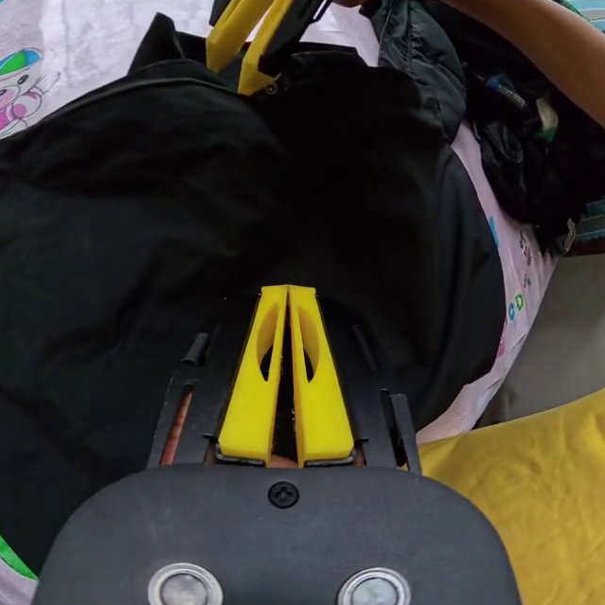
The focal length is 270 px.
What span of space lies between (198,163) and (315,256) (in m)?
0.11

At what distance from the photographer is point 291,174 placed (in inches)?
7.28

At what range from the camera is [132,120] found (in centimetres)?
11.1

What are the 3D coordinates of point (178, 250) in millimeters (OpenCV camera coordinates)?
(-74, -31, 146)

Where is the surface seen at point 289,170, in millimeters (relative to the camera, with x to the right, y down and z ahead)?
(-9, -97, 183)

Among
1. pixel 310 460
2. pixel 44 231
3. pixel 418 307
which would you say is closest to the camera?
pixel 310 460

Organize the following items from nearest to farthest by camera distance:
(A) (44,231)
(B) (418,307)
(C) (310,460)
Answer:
(C) (310,460)
(A) (44,231)
(B) (418,307)

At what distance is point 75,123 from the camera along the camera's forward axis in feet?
0.31

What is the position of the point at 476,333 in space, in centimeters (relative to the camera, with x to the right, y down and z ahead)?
(19.4, 3.6, 26.2)

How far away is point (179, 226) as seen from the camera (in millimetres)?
145

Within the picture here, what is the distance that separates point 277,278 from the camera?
7.51 inches

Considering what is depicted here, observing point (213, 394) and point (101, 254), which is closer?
point (213, 394)

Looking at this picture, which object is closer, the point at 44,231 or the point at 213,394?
the point at 213,394

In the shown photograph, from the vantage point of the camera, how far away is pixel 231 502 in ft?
0.15

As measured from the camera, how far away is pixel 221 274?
6.52 inches

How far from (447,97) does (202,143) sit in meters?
0.44

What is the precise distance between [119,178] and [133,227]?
32 mm

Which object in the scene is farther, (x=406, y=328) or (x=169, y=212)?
(x=406, y=328)

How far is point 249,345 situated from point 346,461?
4.8cm

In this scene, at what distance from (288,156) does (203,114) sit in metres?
0.07

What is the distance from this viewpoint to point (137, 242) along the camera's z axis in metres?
0.13

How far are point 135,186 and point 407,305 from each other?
0.23 m

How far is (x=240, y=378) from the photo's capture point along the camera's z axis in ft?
0.26
